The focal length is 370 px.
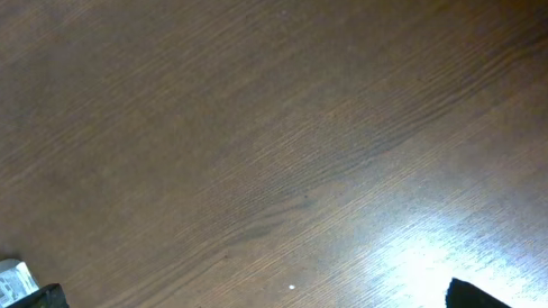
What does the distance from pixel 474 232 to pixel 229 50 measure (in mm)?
307

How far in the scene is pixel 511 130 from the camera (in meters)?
0.390

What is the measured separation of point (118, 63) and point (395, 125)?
0.280m

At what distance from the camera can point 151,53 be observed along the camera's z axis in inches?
13.79

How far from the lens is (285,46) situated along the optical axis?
36.5 centimetres

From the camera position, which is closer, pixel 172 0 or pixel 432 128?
pixel 172 0

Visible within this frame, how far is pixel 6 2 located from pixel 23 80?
0.250ft

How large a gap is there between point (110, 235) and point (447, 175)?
1.120ft

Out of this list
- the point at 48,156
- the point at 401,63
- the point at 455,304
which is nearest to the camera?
the point at 455,304

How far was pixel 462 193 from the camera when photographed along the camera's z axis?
15.06 inches

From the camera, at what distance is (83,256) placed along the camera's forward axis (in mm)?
338

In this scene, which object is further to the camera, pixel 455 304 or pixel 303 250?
pixel 303 250

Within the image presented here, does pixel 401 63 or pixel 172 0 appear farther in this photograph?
pixel 401 63

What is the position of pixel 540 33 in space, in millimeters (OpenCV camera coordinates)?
(267, -121, 395)

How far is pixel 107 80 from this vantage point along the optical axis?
345 mm

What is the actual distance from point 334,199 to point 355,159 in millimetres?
45

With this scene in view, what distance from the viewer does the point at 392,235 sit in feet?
1.226

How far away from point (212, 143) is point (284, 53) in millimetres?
113

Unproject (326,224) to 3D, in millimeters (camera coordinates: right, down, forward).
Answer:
(51, 70, 366)

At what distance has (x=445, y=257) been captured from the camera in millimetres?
379

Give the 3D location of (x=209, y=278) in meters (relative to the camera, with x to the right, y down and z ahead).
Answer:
(-0.064, 0.123, 0.352)

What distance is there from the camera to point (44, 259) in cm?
33.4

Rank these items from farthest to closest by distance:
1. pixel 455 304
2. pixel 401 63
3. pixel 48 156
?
pixel 401 63, pixel 48 156, pixel 455 304
